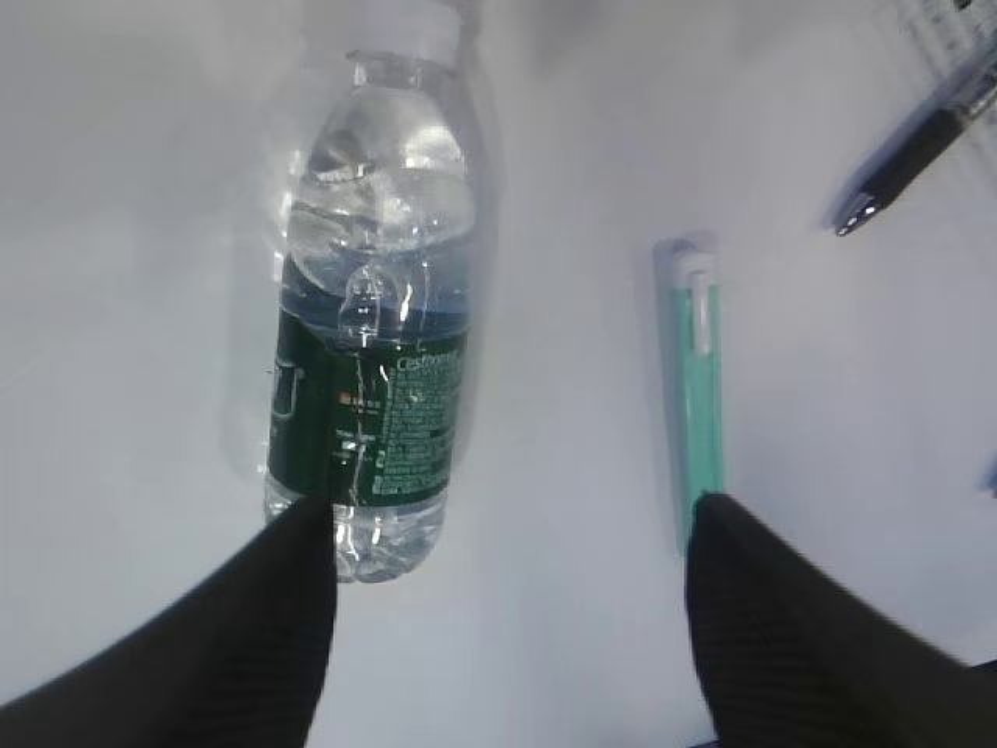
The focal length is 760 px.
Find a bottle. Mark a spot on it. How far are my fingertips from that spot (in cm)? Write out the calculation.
Where the fingertips would meet: at (514, 549), depth: about 12.0 cm
Bottle: at (382, 225), depth: about 22.1 cm
Ahead = object depth - fingertip depth = 22.1 - 12.0 = 10.1 cm
Right of the fingertips: about -3.6 cm
Down from the fingertips: about -6.7 cm
Total distance = sqrt(ahead^2 + right^2 + down^2) = sqrt(10.1^2 + (-3.6)^2 + (-6.7)^2) = 12.6 cm
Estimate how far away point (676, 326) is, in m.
0.28
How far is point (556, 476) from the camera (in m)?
0.30
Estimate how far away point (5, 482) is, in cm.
28.4
